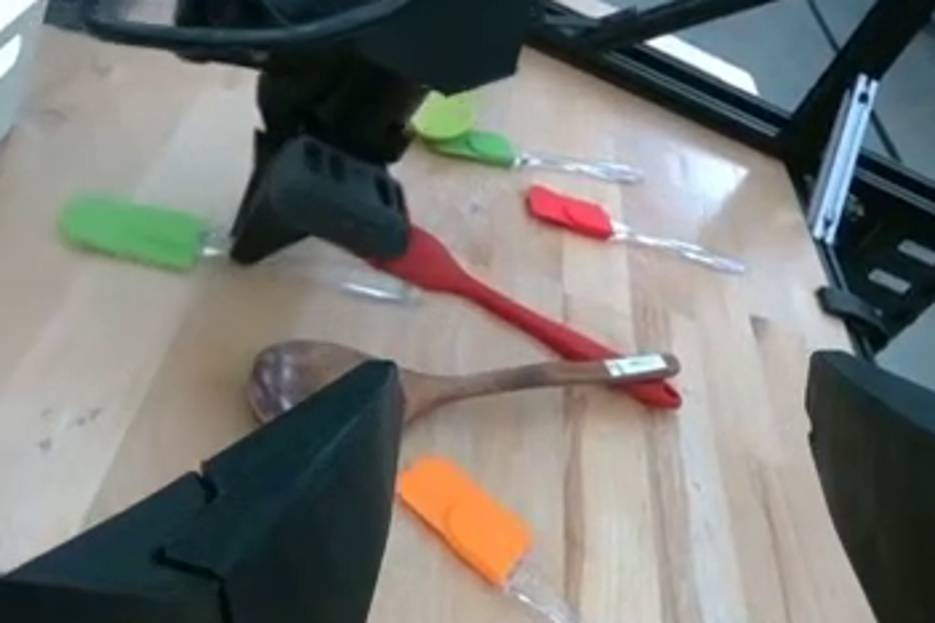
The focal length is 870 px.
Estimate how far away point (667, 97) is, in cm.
76.0
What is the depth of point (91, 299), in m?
0.359
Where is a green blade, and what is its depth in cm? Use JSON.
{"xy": [137, 232], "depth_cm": 39.5}
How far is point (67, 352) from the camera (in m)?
0.336
